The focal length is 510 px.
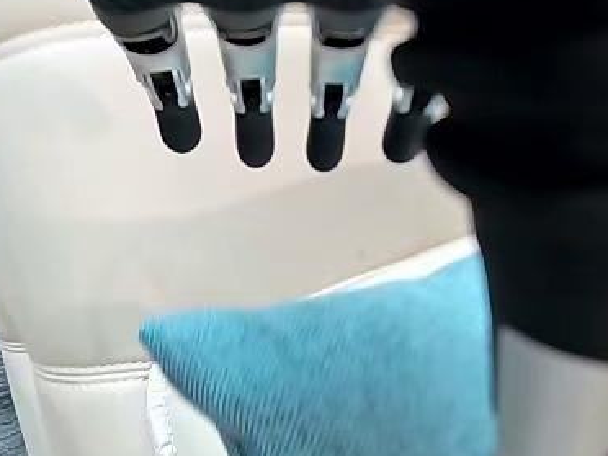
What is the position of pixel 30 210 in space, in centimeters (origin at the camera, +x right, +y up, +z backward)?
(-12.7, 0.8, -24.9)

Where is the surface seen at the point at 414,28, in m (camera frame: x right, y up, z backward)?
(0.013, 0.023, -0.060)

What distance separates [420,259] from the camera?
0.298 m

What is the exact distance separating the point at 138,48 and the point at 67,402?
0.204m

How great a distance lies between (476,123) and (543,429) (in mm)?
39

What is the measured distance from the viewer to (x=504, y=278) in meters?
0.059

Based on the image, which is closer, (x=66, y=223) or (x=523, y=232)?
(x=523, y=232)

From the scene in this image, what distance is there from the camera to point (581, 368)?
0.056 metres

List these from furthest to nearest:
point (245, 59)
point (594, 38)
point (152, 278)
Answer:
point (152, 278), point (245, 59), point (594, 38)

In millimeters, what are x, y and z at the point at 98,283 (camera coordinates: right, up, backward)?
(-93, -25, -238)

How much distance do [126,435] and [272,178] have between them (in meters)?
0.137

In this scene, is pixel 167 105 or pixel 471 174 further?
pixel 167 105

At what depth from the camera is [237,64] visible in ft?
0.488

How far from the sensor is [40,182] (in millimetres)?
241

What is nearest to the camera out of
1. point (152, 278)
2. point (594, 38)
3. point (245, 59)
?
point (594, 38)

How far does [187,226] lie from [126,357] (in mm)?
66

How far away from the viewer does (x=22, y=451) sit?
1.757 ft

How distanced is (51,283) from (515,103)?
9.76 inches

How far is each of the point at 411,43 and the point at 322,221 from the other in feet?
0.667

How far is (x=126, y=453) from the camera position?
241 mm

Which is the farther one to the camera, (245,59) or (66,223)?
(66,223)

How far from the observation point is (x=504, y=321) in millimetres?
63

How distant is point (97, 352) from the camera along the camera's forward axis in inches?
9.62
